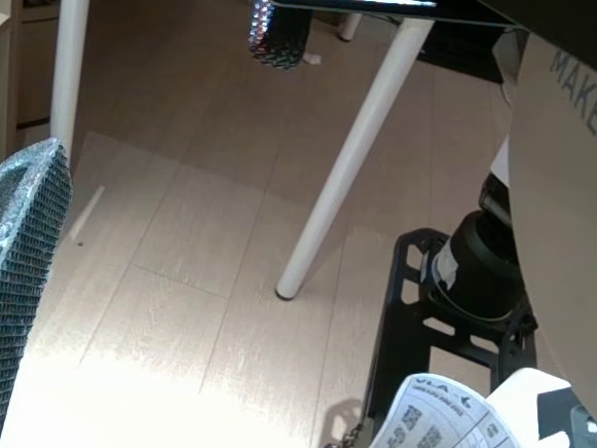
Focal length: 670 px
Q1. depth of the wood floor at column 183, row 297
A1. approximately 1.20 m

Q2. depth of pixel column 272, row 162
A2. approximately 1.52 m

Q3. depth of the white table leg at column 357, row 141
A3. approximately 1.03 m

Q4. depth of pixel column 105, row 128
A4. approximately 1.41 m

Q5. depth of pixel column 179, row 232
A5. approximately 1.29 m

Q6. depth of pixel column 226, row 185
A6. approximately 1.42 m

